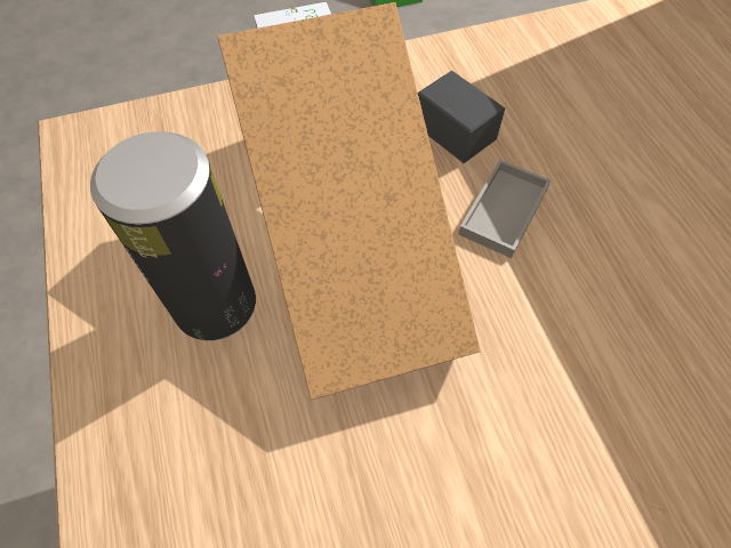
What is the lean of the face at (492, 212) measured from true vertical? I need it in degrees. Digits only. 90
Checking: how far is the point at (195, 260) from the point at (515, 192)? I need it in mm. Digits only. 240
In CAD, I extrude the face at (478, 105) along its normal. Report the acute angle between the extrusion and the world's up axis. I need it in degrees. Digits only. 0
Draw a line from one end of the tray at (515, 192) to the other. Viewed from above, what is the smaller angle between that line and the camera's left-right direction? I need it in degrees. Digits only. 60
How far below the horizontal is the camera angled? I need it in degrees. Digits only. 60
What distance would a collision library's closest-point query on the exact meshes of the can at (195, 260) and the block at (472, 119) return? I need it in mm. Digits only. 180
